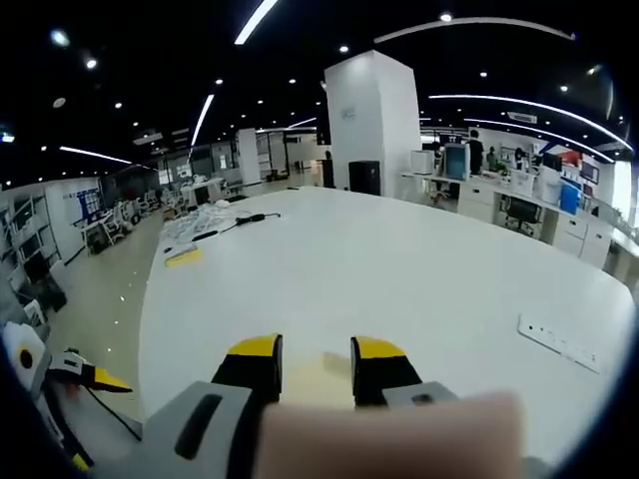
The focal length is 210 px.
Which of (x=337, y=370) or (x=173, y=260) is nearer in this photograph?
(x=337, y=370)

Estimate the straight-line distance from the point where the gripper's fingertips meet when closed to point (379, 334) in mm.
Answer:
214

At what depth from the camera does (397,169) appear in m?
2.623

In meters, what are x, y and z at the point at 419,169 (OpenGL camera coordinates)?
(1.210, 0.884, -2.166)

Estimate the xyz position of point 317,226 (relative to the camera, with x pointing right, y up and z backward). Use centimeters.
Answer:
(-0.1, 6.7, -79.1)

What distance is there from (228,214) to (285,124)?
18.993 ft

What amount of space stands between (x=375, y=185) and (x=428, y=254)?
2240 mm

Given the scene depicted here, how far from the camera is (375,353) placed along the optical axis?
0.280 ft

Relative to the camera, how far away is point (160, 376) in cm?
21.8

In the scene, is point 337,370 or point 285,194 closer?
point 337,370

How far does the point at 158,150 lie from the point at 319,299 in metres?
7.256

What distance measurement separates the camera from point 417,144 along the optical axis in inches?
107.99

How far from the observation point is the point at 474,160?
3.031m

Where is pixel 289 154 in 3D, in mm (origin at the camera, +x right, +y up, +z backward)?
(-786, 2509, -5478)

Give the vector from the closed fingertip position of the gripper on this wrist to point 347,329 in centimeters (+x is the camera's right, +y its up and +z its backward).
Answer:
(3.9, -8.5, -19.4)

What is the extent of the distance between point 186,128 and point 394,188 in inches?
220.08

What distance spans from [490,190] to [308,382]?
7.302 feet

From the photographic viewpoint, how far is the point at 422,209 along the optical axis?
90.0cm

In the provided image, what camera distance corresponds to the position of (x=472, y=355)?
22.0cm

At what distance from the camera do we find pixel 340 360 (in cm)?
23.6

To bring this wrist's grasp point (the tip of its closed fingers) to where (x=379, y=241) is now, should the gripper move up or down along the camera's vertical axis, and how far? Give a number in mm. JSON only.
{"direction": "up", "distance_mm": 61}

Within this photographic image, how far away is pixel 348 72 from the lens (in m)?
2.246

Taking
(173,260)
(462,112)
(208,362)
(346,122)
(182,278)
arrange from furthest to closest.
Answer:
(462,112), (346,122), (173,260), (182,278), (208,362)

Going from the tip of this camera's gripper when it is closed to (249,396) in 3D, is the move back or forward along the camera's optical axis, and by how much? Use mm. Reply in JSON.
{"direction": "back", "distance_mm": 76}

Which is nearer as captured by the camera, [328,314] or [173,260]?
[328,314]

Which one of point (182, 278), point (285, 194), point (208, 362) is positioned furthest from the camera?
point (285, 194)

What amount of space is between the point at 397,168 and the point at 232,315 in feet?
9.330
